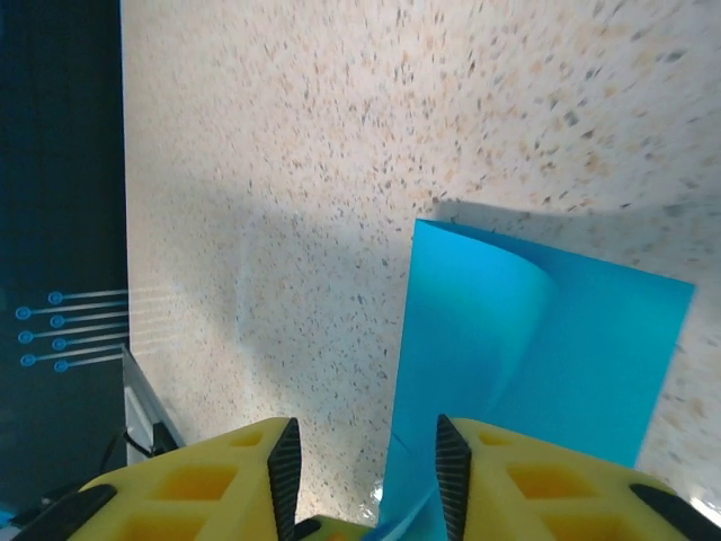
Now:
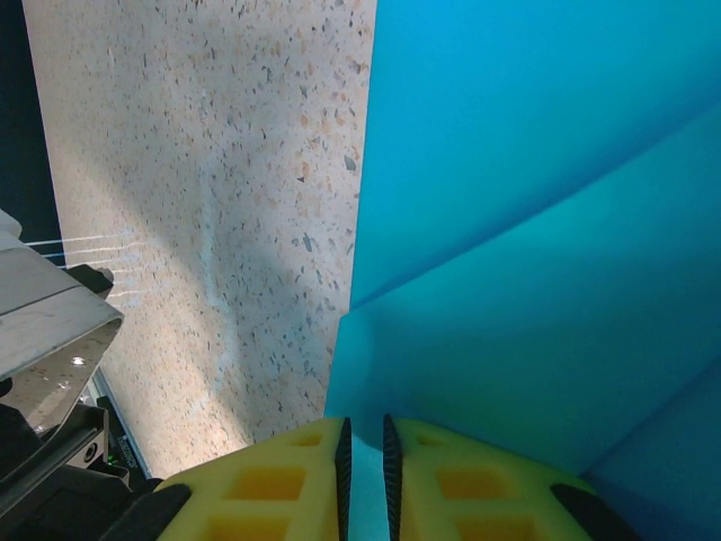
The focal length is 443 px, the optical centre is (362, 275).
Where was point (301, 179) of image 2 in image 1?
[358, 267]
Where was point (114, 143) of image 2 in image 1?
[210, 227]
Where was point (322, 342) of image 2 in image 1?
[366, 352]
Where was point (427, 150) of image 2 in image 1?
[419, 262]
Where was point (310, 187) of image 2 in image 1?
[363, 271]
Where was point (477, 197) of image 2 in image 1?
[438, 283]
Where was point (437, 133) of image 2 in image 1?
[423, 256]
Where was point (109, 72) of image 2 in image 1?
[215, 182]
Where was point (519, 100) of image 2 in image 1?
[451, 249]
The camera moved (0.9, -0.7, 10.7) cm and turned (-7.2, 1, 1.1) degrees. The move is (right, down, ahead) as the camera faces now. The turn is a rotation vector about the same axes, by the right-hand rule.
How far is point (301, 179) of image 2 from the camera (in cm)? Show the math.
In image 1: (358, 267)
Lens distortion: small
Without the rotation = (358, 267) rotated by (7.2, -1, -1.1) degrees = (349, 211)
Disparity in x = 349 - 301 = 48 px
Pixels from centre = 349 - 362 = -13 px
Depth = (focal length * move right - pixels from centre * move ahead) / disparity = (443 * 0.9 - (-13) * 10.7) / 48 = (398.7 - (-139.1)) / 48 = 537.8 / 48 = 11.2 cm
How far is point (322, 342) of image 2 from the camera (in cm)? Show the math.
In image 1: (366, 352)
Lens distortion: small
Without the rotation = (366, 352) rotated by (7.2, -1, -1.1) degrees = (359, 296)
Disparity in y = 296 - 342 = -46 px
Pixels from centre = 296 - 275 = 21 px
Depth = (focal length * move down - pixels from centre * move ahead) / disparity = (443 * (-0.7) - 21 * 10.7) / (-46) = (-310.1 - 224.7) / (-46) = -534.8 / (-46) = 11.6 cm
